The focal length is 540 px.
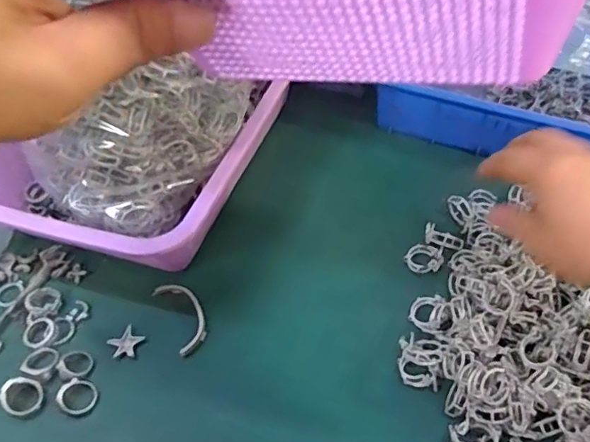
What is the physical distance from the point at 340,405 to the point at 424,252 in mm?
143

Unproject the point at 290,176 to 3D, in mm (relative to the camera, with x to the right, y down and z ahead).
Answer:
(-3, -45, 539)

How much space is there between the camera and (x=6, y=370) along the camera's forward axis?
427mm

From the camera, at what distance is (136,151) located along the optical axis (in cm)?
39.7

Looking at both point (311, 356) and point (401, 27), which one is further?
point (311, 356)

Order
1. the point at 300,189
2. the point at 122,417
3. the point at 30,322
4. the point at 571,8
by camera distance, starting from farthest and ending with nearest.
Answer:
the point at 300,189
the point at 30,322
the point at 122,417
the point at 571,8

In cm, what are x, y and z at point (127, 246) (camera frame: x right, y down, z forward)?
(-11.6, 1.7, 40.1)

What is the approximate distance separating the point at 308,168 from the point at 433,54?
14.61 inches

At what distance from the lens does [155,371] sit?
421mm

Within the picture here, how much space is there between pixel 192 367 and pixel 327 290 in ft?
0.396

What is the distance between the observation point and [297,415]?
0.400 m

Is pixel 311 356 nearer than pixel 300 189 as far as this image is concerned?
Yes

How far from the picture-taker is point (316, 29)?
177mm

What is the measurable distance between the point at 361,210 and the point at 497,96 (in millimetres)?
200

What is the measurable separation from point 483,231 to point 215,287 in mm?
229

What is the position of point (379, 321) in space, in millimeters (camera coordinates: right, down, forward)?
(68, 80, 425)

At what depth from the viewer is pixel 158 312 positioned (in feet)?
1.462

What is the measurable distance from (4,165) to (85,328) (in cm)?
15.9

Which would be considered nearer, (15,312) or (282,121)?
(15,312)

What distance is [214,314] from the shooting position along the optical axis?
446 mm

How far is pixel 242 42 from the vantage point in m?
0.197

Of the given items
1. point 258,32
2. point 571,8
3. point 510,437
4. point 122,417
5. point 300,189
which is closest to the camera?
point 571,8

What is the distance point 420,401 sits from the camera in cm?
38.0
